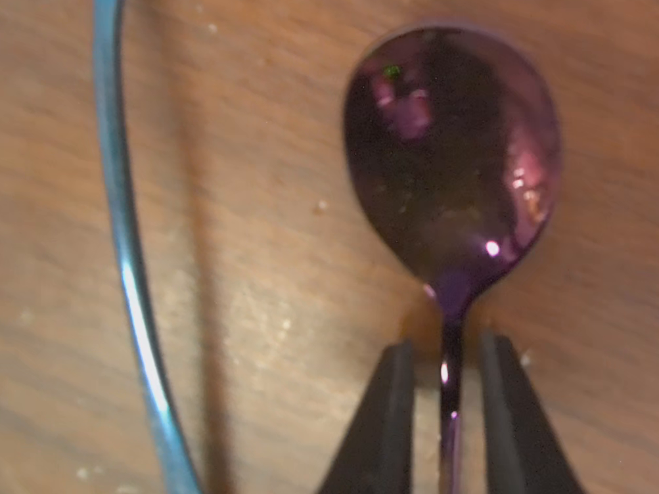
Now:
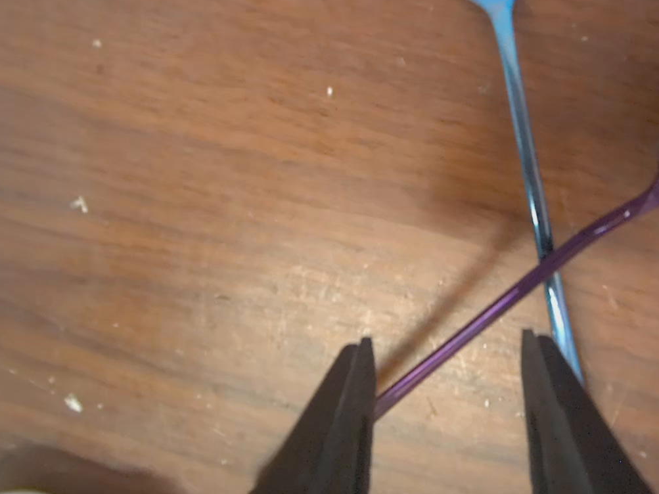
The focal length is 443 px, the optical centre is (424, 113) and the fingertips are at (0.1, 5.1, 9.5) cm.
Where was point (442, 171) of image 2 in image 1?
[28, 173]
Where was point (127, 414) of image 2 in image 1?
out of view
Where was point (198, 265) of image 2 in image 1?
out of view
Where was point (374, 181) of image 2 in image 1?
out of view
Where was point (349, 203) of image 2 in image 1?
out of view
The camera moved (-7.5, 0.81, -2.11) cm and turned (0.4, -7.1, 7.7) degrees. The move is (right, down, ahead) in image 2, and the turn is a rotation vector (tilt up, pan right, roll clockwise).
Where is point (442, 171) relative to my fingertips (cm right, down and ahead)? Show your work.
Same point in image 1: (28, 173)
Lens distortion: small
Without the rotation = (28, 173) rotated by (-0.4, 7.1, -7.7) degrees = (127, 215)
Parallax in x = 127 - 442 = -315 px
Pixels from centre = 127 - 424 = -297 px
Depth = (focal length * move right - pixels from centre * move ahead) / parallax = (443 * (-7.5) - (-297) * (-2.11)) / (-315) = (-3322.5 - 626.67) / (-315) = -3949.17 / (-315) = 12.5 cm
Right of the camera = (x - centre x) * depth / focal length = (442 - 424) * 12.5 / 443 = 0.5 cm
Down from the camera = (y - centre y) * depth / focal length = (171 - 113) * 12.5 / 443 = 1.6 cm
From the fingertips = (right, down, depth) - fingertips = (0.5, 1.6, 12.5) - (0.1, 5.1, 9.5) = (0.4, -3.5, 3.0) cm
If I closed now, would that point be between the fingertips? no
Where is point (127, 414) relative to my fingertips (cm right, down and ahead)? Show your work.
Same point in image 1: out of view, so can't triangulate
Depth ~ 15.0 cm
Right of the camera ~ -10.1 cm
Down from the camera ~ 9.5 cm
From the fingertips = (right, down, depth) - fingertips = (-10.1, 9.5, 15.0) - (0.1, 5.1, 9.5) = (-10.2, 4.4, 5.5) cm
If I closed now, would that point be between the fingertips? no
